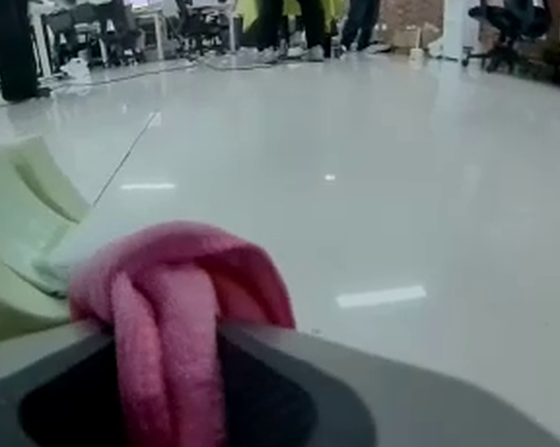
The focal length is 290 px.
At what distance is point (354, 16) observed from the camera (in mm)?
3113

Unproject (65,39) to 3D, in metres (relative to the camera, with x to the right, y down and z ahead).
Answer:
(-3.163, -2.863, 3.112)

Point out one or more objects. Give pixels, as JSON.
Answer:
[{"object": "bunched cloth", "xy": [166, 346]}]

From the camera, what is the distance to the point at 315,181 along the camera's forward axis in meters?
0.377

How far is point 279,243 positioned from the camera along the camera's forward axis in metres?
0.265

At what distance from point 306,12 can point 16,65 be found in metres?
1.958

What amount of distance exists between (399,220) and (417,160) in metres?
0.190

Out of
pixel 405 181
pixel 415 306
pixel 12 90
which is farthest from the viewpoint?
pixel 12 90

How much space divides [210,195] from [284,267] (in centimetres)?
13.8

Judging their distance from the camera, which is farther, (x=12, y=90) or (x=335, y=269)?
(x=12, y=90)

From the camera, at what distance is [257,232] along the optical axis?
27.8cm

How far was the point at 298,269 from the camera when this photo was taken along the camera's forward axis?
241mm

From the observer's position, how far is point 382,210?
1.064ft

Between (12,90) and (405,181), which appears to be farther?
(12,90)

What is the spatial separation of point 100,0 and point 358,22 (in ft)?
10.877

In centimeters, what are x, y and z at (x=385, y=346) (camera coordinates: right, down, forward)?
(6.7, 7.5, 18.6)

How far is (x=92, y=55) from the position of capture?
12.103ft

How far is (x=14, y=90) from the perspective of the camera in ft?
3.465
